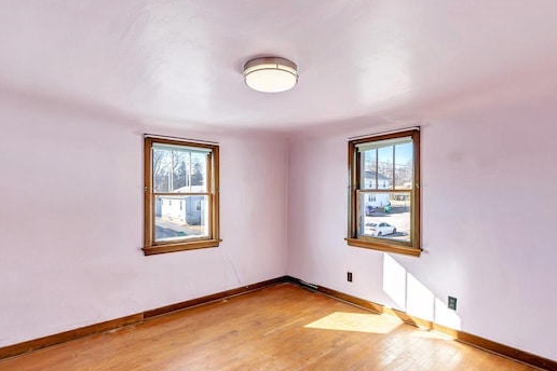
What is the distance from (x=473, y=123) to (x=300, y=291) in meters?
3.04

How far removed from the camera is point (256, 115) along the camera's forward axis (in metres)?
3.32

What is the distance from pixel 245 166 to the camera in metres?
4.48

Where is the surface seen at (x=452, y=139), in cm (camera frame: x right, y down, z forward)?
(173, -45, 299)

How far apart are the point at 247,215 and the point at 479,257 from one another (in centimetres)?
290

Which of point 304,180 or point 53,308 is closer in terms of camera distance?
point 53,308

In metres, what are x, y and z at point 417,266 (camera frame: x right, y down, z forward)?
(1.50, 0.88, 3.23)

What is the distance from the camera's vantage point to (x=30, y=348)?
2857 mm

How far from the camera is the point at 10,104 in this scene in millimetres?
2790

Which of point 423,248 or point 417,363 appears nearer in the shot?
point 417,363

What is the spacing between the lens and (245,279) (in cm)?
441

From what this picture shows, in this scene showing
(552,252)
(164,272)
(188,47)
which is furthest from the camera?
(164,272)

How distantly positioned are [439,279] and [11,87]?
4.10 metres

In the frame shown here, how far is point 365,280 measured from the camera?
3.75m

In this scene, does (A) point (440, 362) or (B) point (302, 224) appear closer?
(A) point (440, 362)

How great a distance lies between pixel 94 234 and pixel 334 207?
2.83m

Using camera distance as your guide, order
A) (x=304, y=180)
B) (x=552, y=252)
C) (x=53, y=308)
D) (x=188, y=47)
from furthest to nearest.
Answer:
(x=304, y=180), (x=53, y=308), (x=552, y=252), (x=188, y=47)

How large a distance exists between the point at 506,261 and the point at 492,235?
0.24 metres

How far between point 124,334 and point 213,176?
2047 millimetres

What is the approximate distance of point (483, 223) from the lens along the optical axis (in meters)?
2.77

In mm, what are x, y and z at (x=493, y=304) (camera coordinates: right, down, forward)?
(1947, 1079, 2670)

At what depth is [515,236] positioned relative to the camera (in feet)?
8.41

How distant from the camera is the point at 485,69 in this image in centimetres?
201
